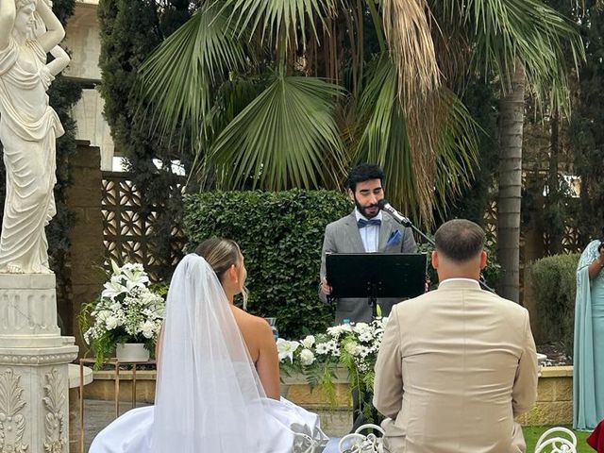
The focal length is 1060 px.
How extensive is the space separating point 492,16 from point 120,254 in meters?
5.07

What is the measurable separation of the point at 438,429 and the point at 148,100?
28.5 feet

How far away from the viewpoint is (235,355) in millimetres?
4410

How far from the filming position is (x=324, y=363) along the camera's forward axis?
5.36 m

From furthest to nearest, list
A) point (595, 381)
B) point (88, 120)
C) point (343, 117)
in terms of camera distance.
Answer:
point (88, 120) → point (343, 117) → point (595, 381)

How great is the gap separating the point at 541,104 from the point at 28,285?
485 cm

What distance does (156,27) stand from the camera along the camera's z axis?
11961mm

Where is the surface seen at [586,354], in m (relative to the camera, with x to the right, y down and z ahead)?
(2.19, 0.99, 8.13)

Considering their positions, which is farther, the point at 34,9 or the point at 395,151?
the point at 395,151

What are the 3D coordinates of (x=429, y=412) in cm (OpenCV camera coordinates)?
(42, 61, 347)

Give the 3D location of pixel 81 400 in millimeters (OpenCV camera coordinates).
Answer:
(-1421, 1123, 6805)

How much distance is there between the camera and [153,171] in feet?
39.0

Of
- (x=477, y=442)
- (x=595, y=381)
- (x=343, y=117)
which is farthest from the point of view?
(x=343, y=117)

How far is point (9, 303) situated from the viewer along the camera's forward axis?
6.65 m

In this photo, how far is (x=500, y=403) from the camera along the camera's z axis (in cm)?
350

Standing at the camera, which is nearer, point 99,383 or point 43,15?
point 43,15

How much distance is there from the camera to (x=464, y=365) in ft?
11.3

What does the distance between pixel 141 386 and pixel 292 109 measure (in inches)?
111

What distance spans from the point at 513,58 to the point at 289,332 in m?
3.18

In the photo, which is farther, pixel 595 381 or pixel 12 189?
pixel 595 381

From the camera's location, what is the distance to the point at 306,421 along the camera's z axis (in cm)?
455

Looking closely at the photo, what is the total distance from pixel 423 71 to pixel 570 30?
2.07 meters

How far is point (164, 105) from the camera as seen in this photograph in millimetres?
10086
